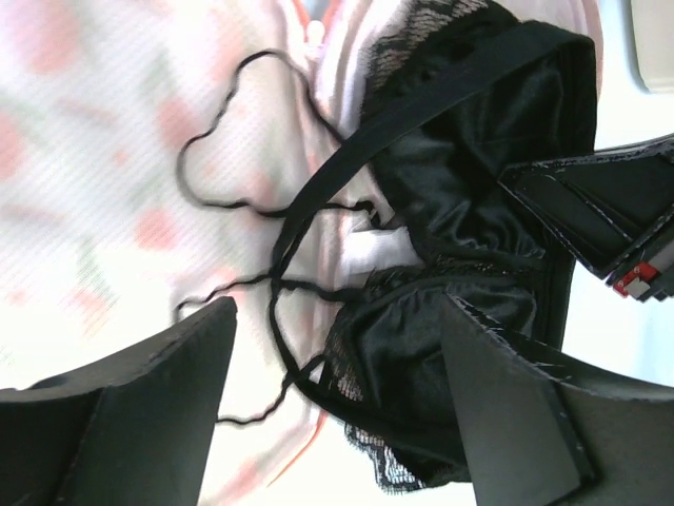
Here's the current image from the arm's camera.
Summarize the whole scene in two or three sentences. A shiny black piece of clothing with lace edging and loose straps is spread over a white surface and a pale, pink-patterned fabric. Dark gripper fingers come in from the bottom of the view, and another black object with a small red part is at the right.
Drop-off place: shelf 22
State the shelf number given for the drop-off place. The drop-off place is shelf 22.
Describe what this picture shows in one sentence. A black satin-like garment with lace trim and thin straps lies beside a pale fabric with a pink pattern, with black gripper parts at the edges of the view.
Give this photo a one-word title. Lace
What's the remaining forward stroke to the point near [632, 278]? 3.1 centimetres along the approach axis.
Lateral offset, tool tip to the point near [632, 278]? About 14.3 centimetres to the right, I think.
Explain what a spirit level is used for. A spirit level is used to check whether a surface is perfectly horizontal or vertical.
